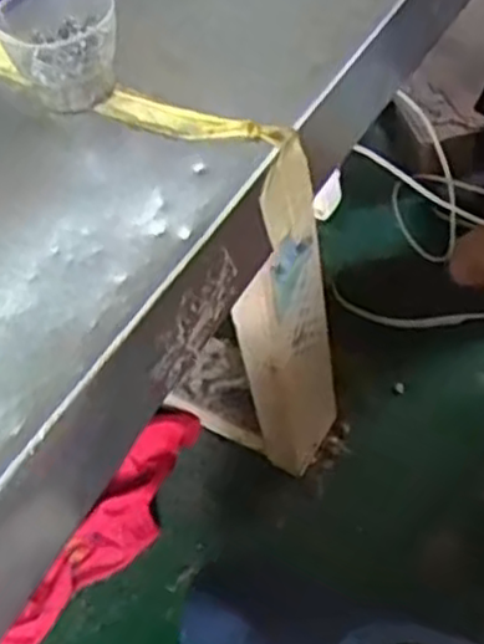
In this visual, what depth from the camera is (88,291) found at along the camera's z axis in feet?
1.296

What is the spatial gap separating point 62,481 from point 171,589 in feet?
2.426

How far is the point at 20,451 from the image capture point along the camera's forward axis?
0.349m

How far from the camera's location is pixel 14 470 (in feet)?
1.132

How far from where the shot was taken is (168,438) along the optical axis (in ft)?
3.619

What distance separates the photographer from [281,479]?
1.089 metres

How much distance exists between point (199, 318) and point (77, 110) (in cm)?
14.5

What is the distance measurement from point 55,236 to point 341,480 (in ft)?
2.490

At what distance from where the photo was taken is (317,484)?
3.596 ft

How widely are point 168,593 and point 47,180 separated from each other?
727mm

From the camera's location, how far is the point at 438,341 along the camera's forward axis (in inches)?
46.99

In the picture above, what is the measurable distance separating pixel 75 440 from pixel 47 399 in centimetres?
2.0

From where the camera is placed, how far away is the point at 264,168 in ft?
1.405

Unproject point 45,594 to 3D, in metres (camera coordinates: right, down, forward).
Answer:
(-0.226, 0.315, 1.036)

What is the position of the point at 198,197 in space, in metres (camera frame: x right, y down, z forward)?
(-0.021, -0.061, 0.417)

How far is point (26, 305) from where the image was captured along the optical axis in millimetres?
397

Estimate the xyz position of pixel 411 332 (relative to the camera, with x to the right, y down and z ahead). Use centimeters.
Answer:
(23.7, 1.4, 120.2)

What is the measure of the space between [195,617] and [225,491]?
539 mm
